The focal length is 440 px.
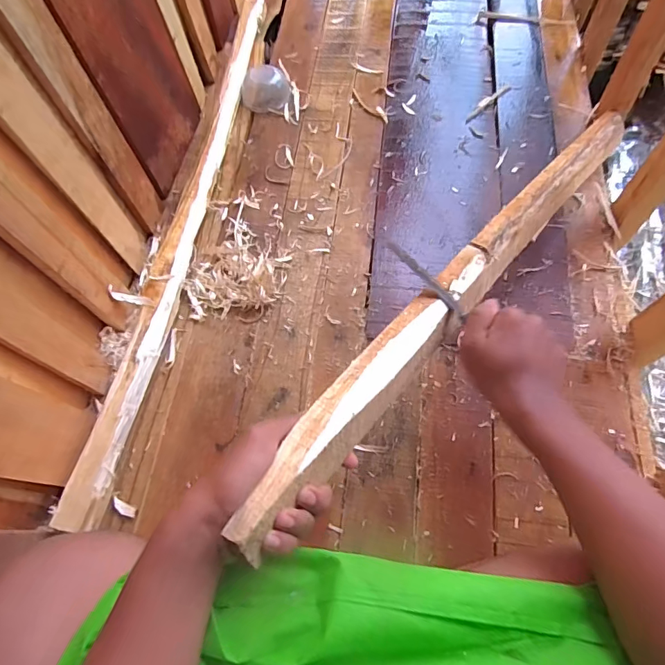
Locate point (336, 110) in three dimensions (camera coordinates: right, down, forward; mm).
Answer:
(7, -408, 804)

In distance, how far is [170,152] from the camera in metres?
0.737

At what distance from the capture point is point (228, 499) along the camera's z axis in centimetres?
29.5

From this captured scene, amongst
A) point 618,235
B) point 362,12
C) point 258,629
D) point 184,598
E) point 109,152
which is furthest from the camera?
point 362,12

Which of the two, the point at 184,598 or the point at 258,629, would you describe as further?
the point at 258,629

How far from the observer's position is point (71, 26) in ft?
1.660

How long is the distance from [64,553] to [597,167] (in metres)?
0.824

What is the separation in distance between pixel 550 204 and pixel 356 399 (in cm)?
40.8

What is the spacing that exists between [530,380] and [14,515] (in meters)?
0.556

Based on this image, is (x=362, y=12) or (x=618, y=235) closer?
(x=618, y=235)

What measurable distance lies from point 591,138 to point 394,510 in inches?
23.46

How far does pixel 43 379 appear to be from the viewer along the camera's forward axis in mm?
508

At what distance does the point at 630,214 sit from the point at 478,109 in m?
0.316

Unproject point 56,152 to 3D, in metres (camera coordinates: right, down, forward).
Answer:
(-0.308, -0.201, 0.488)

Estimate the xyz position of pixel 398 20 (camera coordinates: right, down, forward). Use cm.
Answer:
(13.7, -64.8, 90.8)

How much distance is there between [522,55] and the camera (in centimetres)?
82.7

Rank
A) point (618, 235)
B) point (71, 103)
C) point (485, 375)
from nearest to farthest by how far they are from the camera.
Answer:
1. point (485, 375)
2. point (71, 103)
3. point (618, 235)

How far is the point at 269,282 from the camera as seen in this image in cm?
64.2

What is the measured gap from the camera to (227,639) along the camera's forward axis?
1.004ft

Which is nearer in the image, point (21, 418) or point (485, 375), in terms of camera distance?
point (485, 375)

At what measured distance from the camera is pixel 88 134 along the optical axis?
543mm

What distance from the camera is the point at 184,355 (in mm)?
613

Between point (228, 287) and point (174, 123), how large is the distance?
0.321m
